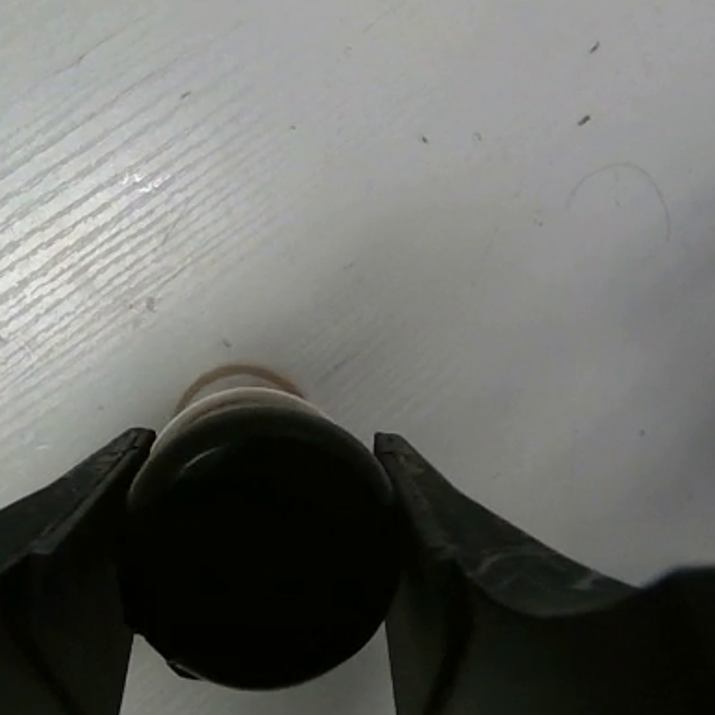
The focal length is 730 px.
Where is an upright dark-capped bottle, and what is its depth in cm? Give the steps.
Position in the image: (258, 562)
Opposite edges: (161, 654), (347, 433)
Apparent span = sqrt((347 - 161)**2 + (654 - 433)**2) = 289 px
Real span ~ 4.1 cm
Distance = focal length * real span / apparent span = 730 * 4.1 / 289 = 10.4 cm
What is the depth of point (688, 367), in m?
0.231
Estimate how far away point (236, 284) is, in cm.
20.3
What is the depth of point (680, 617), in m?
0.037
